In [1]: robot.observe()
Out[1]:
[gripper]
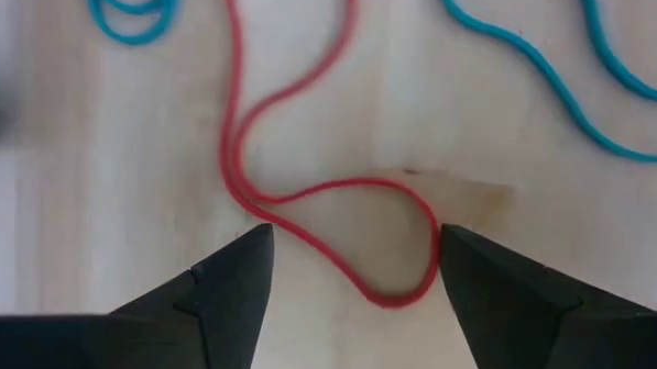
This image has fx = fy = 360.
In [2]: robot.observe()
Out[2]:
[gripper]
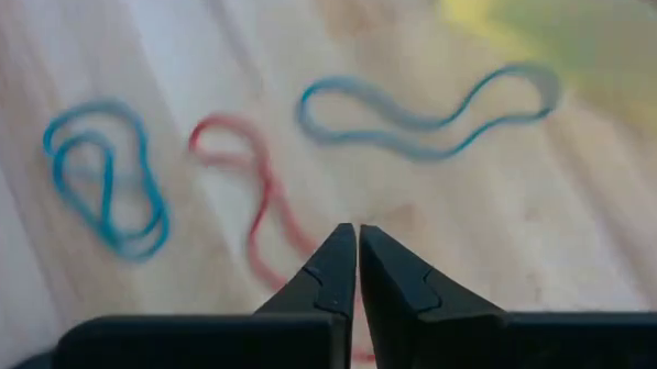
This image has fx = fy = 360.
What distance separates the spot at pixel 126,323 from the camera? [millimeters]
35 millimetres
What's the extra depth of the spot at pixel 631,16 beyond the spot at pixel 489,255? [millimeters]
34 millimetres
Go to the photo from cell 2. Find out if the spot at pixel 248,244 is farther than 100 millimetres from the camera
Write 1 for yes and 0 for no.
1
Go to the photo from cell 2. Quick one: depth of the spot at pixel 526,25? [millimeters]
202 millimetres
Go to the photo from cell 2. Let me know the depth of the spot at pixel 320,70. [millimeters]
186 millimetres
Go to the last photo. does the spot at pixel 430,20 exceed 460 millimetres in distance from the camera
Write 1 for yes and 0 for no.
0
